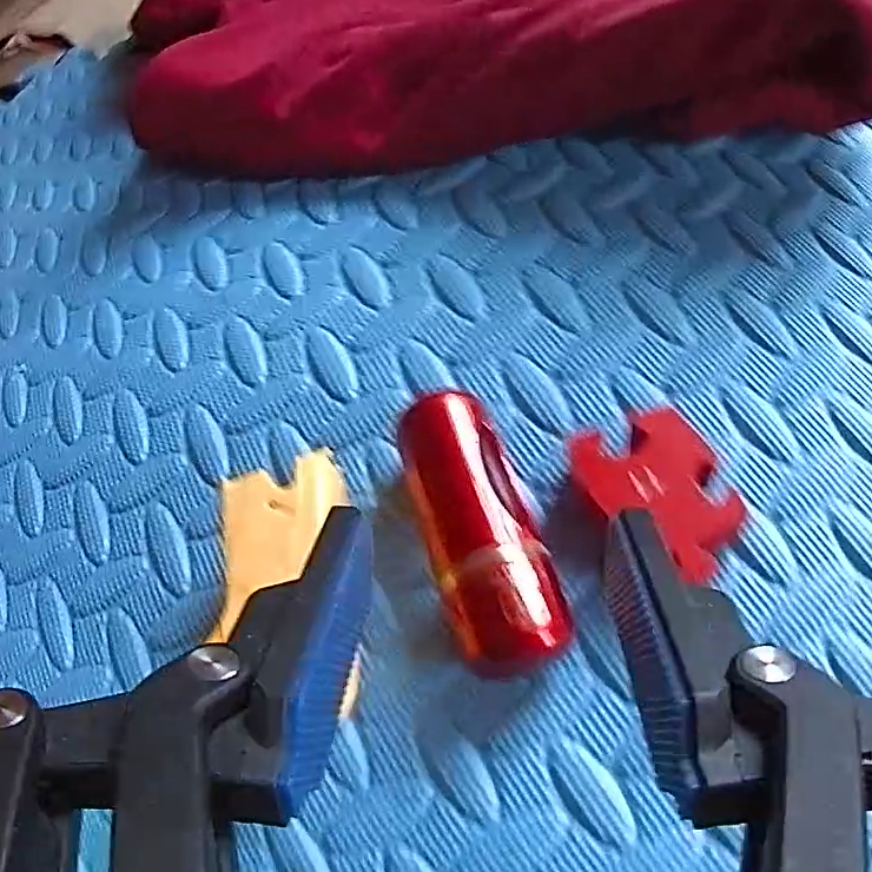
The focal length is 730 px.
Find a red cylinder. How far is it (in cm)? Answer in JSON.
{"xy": [506, 608], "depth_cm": 14.7}
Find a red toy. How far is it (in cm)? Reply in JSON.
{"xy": [669, 464], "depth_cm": 17.0}
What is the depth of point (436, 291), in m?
0.233
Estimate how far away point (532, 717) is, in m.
0.153
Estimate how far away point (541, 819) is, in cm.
13.7
